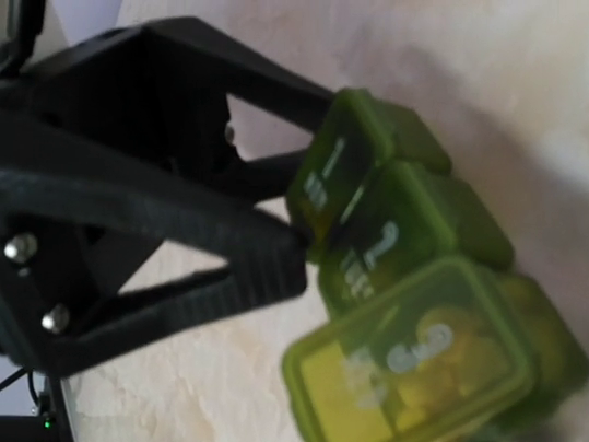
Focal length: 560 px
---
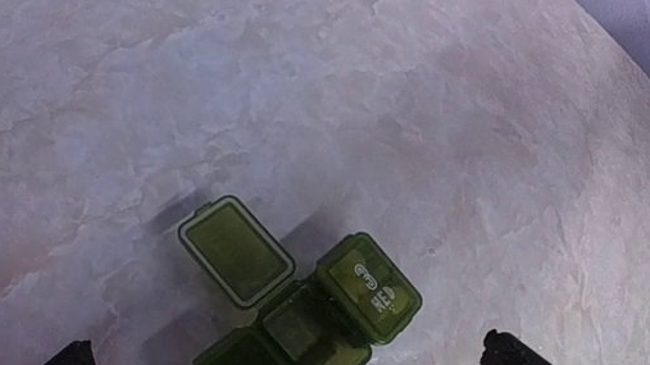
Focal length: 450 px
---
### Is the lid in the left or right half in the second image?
left

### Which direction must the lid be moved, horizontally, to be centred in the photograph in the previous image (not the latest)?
left

